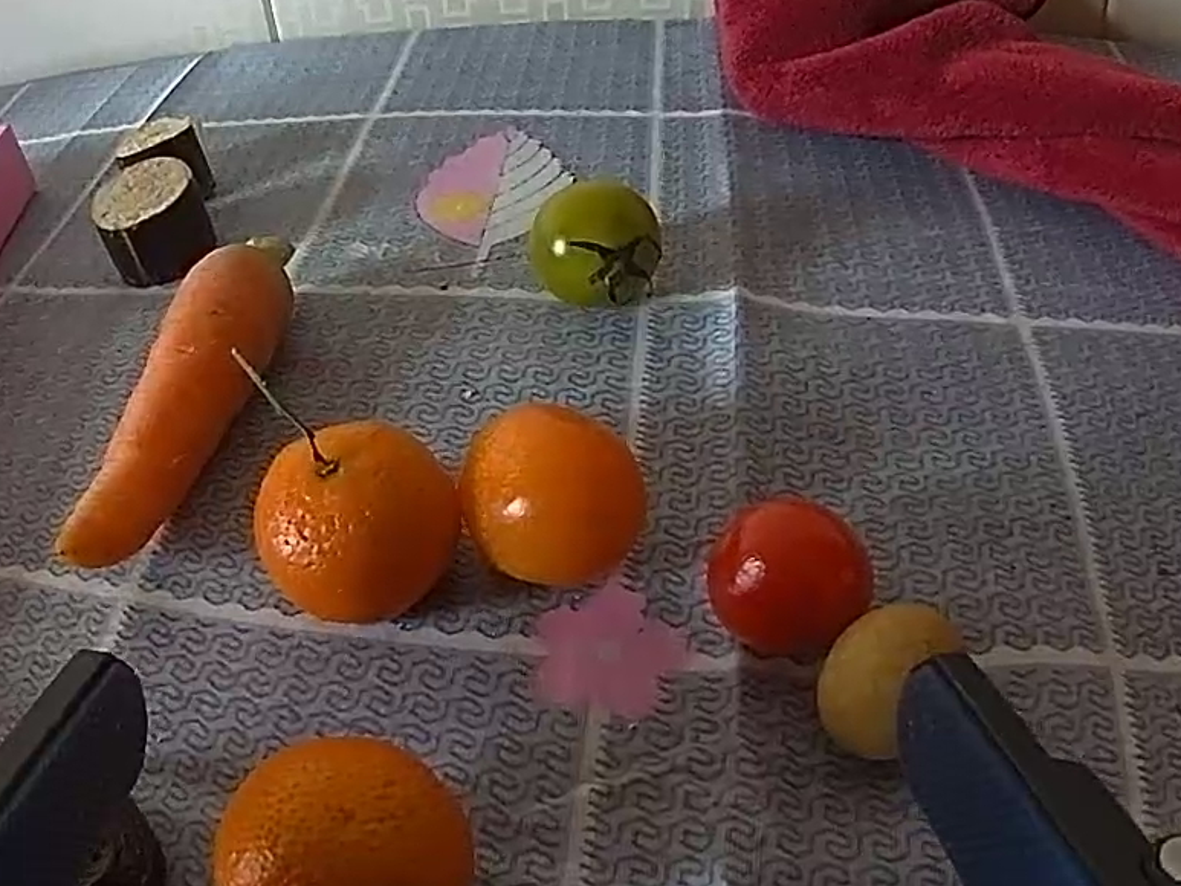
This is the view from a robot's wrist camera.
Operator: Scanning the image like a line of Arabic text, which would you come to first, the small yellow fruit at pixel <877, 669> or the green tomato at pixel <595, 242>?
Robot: the small yellow fruit
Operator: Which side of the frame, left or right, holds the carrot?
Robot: left
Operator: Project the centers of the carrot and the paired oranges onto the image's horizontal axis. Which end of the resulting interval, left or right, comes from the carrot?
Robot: left
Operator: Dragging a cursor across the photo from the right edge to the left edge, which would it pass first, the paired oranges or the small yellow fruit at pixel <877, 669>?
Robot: the small yellow fruit
